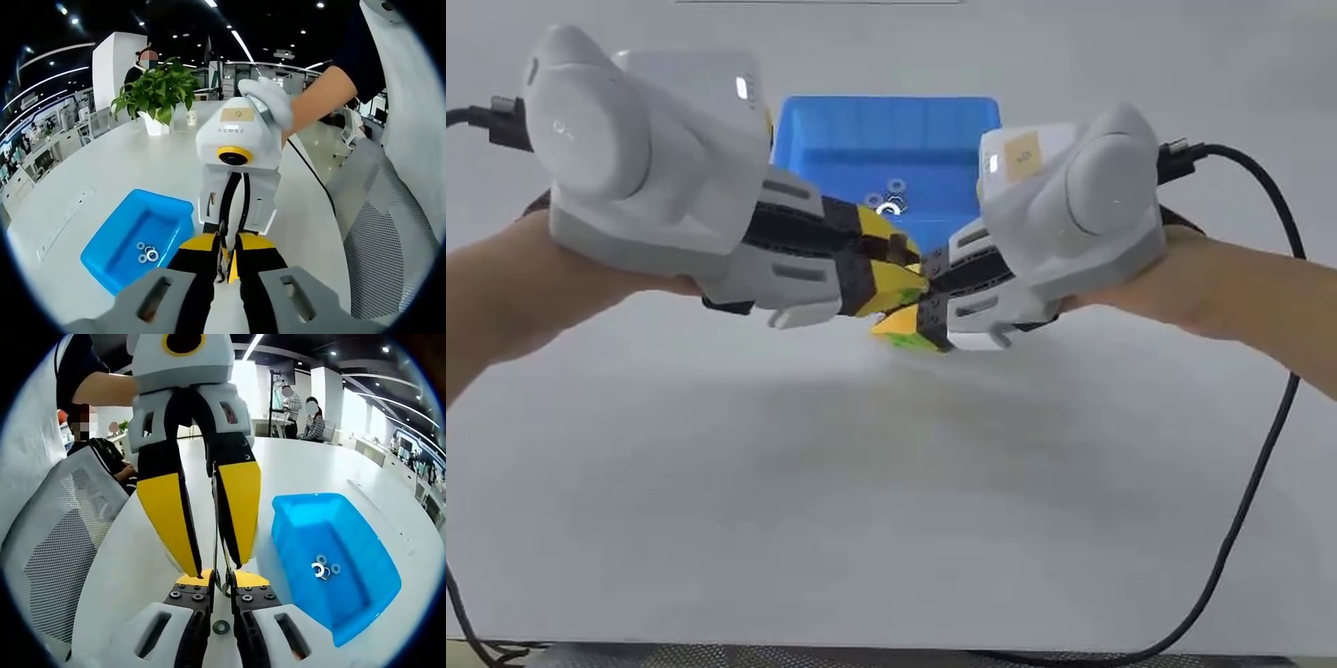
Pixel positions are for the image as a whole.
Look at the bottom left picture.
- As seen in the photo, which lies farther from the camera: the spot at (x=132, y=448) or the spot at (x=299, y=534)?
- the spot at (x=299, y=534)
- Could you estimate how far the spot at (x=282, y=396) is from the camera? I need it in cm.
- 133.9 cm
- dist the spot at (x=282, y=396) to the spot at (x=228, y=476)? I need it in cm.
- 196.8 cm
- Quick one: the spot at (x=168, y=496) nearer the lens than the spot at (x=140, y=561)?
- yes
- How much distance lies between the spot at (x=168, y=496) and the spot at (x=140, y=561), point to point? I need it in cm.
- 14.8 cm
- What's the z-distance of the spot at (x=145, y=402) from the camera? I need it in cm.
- 7.5 cm
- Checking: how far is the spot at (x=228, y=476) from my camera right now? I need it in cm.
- 6.7 cm
